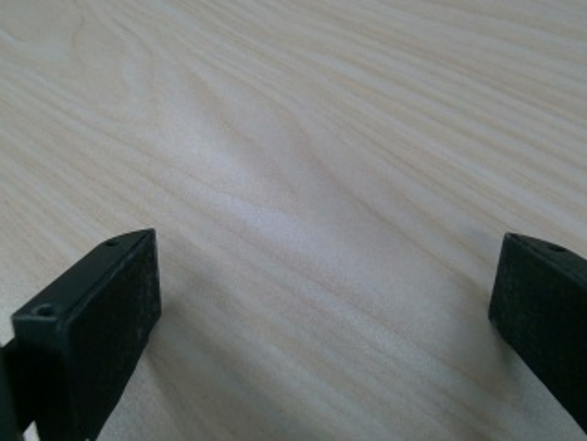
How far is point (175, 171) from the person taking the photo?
121 millimetres

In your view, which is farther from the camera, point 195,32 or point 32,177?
point 195,32

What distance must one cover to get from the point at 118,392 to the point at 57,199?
0.238ft

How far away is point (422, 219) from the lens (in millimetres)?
115

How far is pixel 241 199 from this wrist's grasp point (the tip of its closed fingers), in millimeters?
26

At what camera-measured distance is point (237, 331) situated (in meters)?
0.099

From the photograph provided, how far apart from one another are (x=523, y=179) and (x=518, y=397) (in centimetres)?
6.4

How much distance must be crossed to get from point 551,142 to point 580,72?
3.7cm

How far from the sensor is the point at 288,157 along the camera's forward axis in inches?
4.92

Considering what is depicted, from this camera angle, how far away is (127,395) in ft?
0.299

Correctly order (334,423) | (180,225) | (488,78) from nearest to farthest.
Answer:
(334,423)
(180,225)
(488,78)

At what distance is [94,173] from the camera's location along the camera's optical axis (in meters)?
0.120

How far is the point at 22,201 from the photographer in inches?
4.54

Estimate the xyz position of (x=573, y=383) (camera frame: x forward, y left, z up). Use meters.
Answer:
(0.068, -0.047, -0.027)

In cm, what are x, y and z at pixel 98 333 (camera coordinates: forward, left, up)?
(6.0, 3.0, -1.7)

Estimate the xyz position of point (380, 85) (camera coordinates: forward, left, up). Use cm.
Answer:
(14.0, -3.1, 4.7)

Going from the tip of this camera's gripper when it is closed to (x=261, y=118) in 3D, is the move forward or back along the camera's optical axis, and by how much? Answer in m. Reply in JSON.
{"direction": "forward", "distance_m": 0.020}

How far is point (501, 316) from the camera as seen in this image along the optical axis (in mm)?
97

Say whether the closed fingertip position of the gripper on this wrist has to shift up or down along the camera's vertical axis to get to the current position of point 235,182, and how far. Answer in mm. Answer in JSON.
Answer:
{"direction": "up", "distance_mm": 18}

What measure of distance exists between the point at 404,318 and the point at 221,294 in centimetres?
4.7

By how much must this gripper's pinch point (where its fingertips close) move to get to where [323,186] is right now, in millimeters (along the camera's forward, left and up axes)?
(8, -2, 17)

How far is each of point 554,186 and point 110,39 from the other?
0.532 ft

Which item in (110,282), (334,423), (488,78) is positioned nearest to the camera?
(110,282)

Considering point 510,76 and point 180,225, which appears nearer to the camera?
point 180,225

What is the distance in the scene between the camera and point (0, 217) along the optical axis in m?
0.113

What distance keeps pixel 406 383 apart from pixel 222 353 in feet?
0.145

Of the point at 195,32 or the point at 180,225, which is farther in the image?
the point at 195,32
